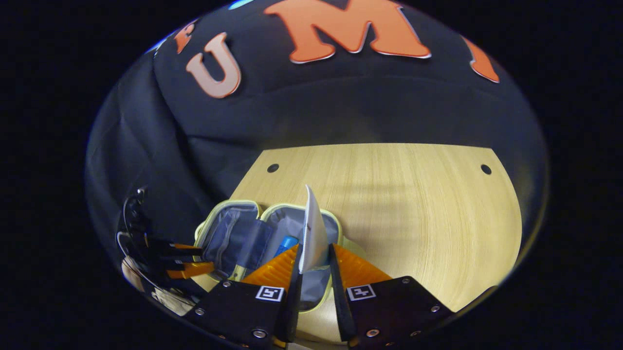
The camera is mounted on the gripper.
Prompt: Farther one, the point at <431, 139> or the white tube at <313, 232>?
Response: point at <431, 139>

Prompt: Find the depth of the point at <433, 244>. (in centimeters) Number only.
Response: 25.1

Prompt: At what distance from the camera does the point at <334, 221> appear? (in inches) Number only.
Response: 12.7

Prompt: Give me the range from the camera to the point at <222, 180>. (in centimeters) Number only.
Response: 87.0

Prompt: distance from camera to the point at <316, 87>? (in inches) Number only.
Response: 15.3

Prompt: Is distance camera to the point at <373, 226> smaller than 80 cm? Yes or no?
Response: yes

